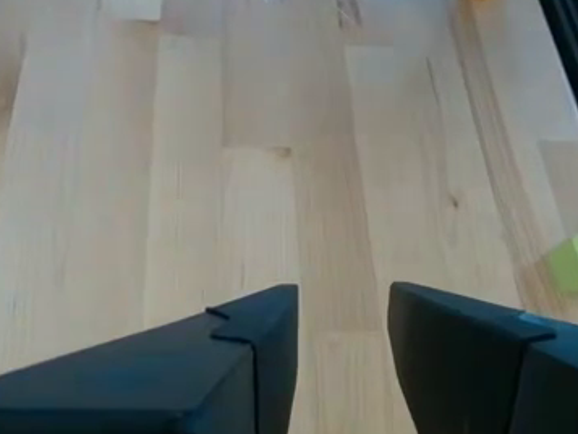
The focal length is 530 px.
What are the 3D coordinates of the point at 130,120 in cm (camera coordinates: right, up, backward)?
(-10.9, 6.6, -36.3)

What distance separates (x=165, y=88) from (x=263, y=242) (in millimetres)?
138

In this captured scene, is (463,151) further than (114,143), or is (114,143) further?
(463,151)

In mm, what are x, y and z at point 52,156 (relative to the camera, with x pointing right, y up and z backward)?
(-154, 40, -343)

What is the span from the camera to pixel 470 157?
387 millimetres

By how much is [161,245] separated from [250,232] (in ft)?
0.183

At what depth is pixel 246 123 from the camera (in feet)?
1.229

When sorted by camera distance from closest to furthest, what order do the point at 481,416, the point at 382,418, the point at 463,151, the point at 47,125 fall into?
the point at 481,416 → the point at 382,418 → the point at 47,125 → the point at 463,151

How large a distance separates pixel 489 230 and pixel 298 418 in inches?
7.18

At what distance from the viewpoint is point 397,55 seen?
424 millimetres

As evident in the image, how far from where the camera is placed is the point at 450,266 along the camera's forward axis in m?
0.343

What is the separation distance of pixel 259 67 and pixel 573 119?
0.254 metres

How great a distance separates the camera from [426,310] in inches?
3.47

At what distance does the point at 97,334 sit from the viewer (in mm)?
295

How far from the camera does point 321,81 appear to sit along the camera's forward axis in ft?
1.316

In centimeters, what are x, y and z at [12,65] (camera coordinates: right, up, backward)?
(-19.5, 10.7, -37.0)

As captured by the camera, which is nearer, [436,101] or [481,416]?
[481,416]

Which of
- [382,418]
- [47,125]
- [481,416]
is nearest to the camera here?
[481,416]

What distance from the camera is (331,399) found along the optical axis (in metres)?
0.294

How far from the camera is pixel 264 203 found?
34.7 centimetres

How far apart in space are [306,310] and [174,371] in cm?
26.9

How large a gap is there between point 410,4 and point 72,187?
31.7cm

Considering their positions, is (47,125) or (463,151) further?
(463,151)
